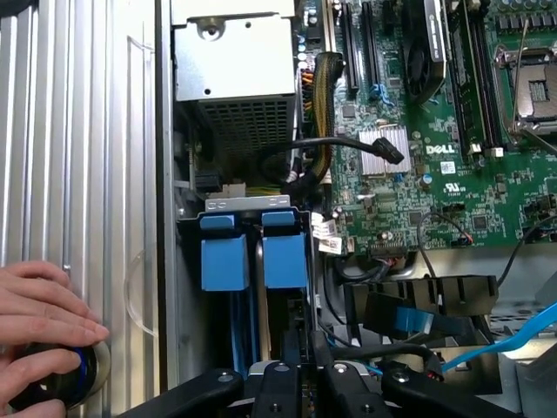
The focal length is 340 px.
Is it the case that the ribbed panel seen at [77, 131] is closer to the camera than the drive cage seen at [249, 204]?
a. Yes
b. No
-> b
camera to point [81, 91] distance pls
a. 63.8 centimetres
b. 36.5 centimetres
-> b
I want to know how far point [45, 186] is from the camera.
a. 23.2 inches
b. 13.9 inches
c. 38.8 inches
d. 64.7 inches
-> b
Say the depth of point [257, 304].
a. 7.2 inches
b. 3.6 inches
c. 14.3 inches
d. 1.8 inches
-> a
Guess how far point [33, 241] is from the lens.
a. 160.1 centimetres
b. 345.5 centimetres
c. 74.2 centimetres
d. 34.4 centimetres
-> d
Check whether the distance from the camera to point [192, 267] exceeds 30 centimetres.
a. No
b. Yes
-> a
